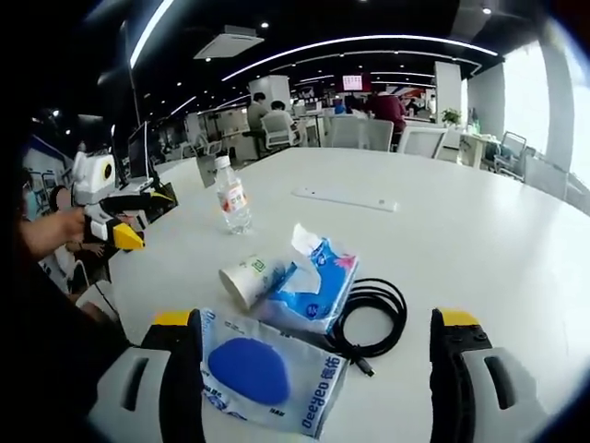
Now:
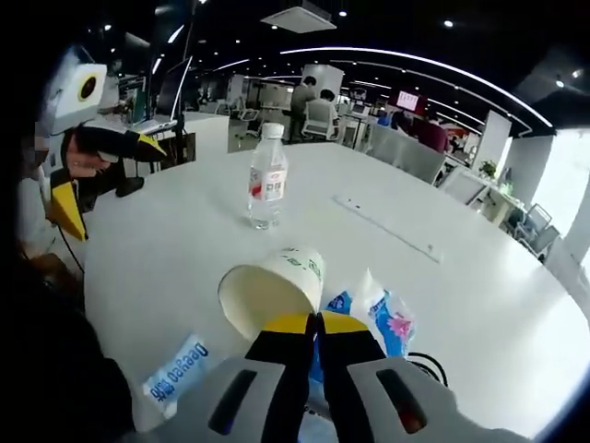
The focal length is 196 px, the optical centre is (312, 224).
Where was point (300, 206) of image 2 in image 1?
[266, 208]
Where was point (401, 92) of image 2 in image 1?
[344, 77]
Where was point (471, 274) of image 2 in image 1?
[431, 211]
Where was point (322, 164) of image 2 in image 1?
[282, 170]
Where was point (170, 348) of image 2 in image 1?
hidden
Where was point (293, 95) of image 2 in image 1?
[248, 115]
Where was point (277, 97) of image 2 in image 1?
[235, 121]
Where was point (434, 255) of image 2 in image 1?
[387, 206]
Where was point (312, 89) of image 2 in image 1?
[263, 104]
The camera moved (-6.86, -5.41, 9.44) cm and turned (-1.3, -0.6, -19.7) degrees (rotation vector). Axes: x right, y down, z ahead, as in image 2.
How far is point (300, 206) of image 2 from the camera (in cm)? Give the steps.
Same point in image 1: (266, 208)
Lens distortion: small
Corrected for the turn = (266, 208) rotated by (1.3, 0.6, 19.7) degrees = (277, 189)
Disparity in x = 277 - 300 = -23 px
Pixels from centre = 277 - 312 = -35 px
Depth = (focal length * move right - pixels from centre * move ahead) / disparity = (196 * (-6.86) - (-35) * 9.44) / (-23) = (-1344.56 - (-330.4)) / (-23) = -1014.16 / (-23) = 44.1 cm
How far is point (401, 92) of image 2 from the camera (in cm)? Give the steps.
Same point in image 1: (344, 77)
Lens distortion: too large to triangulate
Estimated depth: about 233.7 cm
